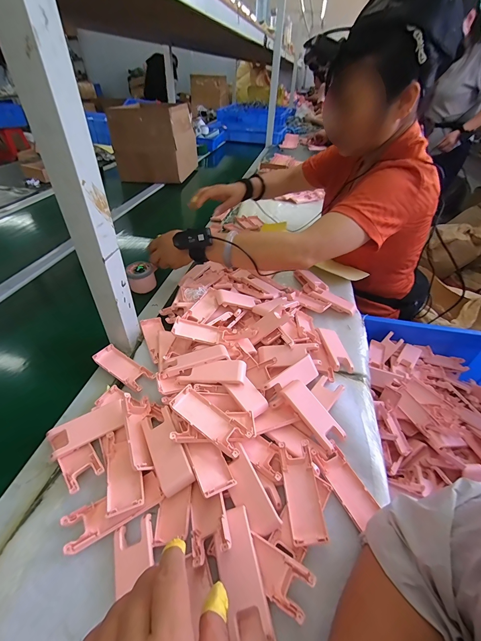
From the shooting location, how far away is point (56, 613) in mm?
262

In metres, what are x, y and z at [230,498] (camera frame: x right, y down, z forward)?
(-0.012, 0.204, 0.328)

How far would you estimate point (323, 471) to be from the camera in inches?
14.16

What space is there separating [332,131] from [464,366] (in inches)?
24.83

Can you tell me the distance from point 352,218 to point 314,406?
35.5 centimetres

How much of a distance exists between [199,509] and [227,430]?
0.285 ft

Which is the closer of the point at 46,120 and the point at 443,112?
the point at 46,120

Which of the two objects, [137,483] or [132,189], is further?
[132,189]

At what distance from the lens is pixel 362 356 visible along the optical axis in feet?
1.716

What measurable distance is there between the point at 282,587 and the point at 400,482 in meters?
0.350

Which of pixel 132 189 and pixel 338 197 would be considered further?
pixel 132 189

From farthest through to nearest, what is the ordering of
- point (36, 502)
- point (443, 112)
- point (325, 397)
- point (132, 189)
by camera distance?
1. point (443, 112)
2. point (132, 189)
3. point (325, 397)
4. point (36, 502)

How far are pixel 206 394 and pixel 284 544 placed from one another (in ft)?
0.632

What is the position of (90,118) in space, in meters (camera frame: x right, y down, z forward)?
(-0.838, -1.127, 1.595)

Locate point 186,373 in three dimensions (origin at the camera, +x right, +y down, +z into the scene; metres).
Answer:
(-0.079, 0.078, 0.423)

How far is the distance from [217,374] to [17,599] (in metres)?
0.292

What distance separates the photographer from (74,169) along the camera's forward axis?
308 millimetres

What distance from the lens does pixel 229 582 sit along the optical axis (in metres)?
0.266

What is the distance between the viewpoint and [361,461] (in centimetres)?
37.7

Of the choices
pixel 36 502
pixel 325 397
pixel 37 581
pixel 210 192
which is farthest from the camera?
pixel 210 192

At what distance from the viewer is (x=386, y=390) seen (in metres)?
0.612

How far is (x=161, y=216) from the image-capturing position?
4.315 feet

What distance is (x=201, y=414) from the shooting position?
1.182 feet
